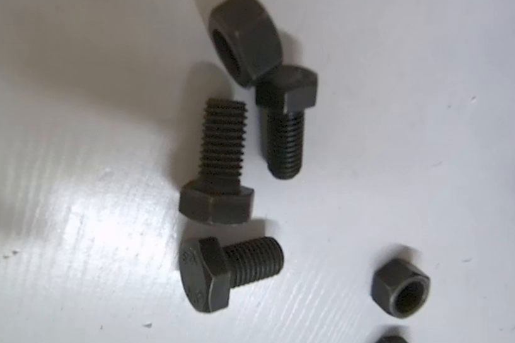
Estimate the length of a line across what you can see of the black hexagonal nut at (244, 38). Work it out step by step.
True span ≈ 2.0 cm
Endpoints: (223, 2), (266, 73)
Apparent span = √((266 − 223)² + (73 − 2)²) = 83 px
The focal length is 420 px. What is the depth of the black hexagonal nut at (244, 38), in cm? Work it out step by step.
Depth = focal length × true span ÷ apparent span = 420 × 2.0 ÷ 83 = 10.1 cm
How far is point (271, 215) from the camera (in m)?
0.151
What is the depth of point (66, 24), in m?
0.109
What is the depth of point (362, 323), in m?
0.186
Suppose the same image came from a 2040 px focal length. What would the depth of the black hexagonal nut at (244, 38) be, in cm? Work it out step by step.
Depth = focal length × true span ÷ apparent span = 2040 × 2.0 ÷ 83 = 49.2 cm
